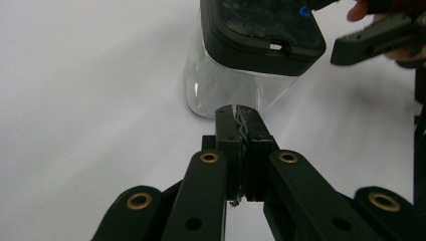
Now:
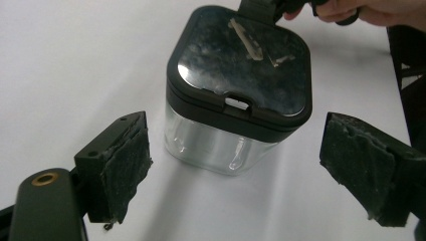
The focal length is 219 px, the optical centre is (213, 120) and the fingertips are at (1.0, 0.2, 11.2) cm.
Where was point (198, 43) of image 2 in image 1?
[228, 0]
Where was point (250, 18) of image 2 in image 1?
out of view
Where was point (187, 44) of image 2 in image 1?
[220, 2]
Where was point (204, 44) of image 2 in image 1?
[232, 1]
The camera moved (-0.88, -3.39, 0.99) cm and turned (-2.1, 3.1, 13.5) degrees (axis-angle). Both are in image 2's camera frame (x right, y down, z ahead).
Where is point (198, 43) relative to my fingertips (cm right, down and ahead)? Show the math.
Same point in image 1: (228, 0)
Lens distortion: small
With the camera's turn undone = (228, 0) rotated by (2.1, -3.1, -13.5) degrees = (186, -10)
Shift in y = -10 − 43 = -53 px
Pixels from centre = -10 − 120 = -130 px
Depth = (focal length × move down − pixels from centre × move ahead) ÷ shift = (219 × (-3.39) − (-130) × 0.99) ÷ (-53) = (-742.41 − (-128.7)) ÷ (-53) = -613.71 ÷ (-53) = 11.6 cm
Right of the camera = (x − centre x) × depth ÷ focal length = (198 − 213) × 11.6 ÷ 219 = -0.8 cm
Down from the camera = (y − centre y) × depth ÷ focal length = (43 − 120) × 11.6 ÷ 219 = -4.1 cm
Offset = (right, down, depth) − fingertips = (-0.8, -4.1, 11.6) − (1.0, 0.2, 11.2) = (-1.8, -4.3, 0.4) cm
Between the fingers? no
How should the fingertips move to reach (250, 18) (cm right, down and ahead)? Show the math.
Same point in image 1: out of view, so can't triangulate
Depth ≈ 13.4 cm
Right of the camera = (x − centre x) × depth ÷ focal length = (250 − 213) × 13.4 ÷ 219 = 2.3 cm
Down from the camera = (y − centre y) × depth ÷ focal length = (18 − 120) × 13.4 ÷ 219 = -6.2 cm
Offset = (right, down, depth) − fingertips = (2.3, -6.2, 13.4) − (1.0, 0.2, 11.2) = (1.3, -6.4, 2.2) cm
Between the fingers? no
